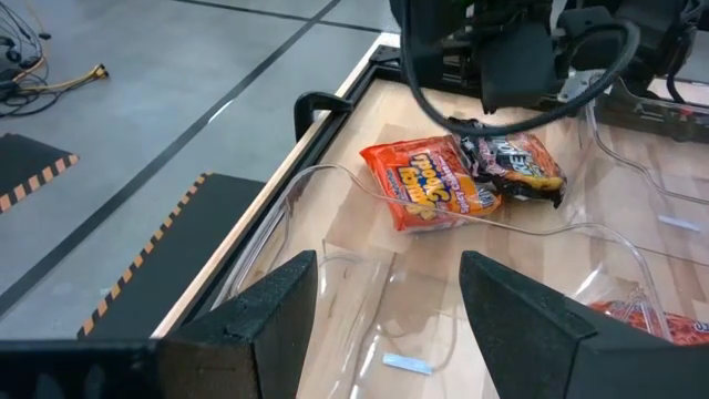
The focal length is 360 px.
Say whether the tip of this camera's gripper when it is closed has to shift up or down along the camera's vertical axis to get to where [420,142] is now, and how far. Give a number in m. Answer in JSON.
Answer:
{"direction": "up", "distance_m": 0.092}

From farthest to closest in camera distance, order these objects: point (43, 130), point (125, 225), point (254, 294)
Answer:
point (43, 130) > point (125, 225) > point (254, 294)

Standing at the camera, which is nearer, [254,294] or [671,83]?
[254,294]

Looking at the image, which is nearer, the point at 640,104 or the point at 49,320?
the point at 640,104

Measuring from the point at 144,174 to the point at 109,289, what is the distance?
0.595 m

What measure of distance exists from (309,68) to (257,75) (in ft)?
1.091

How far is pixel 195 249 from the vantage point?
1.326 m

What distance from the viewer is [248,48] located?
2.487 metres

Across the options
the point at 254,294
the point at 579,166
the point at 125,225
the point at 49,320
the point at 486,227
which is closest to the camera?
the point at 254,294

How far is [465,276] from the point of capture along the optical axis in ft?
0.335

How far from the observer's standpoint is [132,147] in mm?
1753

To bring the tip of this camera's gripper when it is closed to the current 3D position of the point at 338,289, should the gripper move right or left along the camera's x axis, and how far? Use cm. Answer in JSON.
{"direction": "left", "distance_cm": 2.8}

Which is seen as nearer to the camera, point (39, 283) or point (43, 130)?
point (39, 283)

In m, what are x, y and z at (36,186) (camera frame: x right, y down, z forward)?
(-1.420, -0.071, 1.568)

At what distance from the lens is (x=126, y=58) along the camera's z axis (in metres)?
2.370

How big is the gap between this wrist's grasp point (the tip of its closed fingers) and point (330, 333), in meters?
0.219

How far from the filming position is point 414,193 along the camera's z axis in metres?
0.373

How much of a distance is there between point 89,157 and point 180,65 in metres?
0.919

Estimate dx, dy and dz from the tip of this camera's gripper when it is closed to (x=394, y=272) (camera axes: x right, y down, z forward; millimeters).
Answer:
(26, 48, 238)

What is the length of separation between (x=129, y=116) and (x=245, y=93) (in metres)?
0.630

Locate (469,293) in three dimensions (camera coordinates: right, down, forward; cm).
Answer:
(3.1, 2.5, 9.9)

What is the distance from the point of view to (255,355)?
0.199 feet

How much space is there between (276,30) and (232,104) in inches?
39.59

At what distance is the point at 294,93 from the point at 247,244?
188.8 cm

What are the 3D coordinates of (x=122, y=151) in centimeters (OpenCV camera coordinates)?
(-114.9, -25.2, 173.9)

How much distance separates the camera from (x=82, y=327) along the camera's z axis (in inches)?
45.01

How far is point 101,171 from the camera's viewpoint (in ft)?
5.381
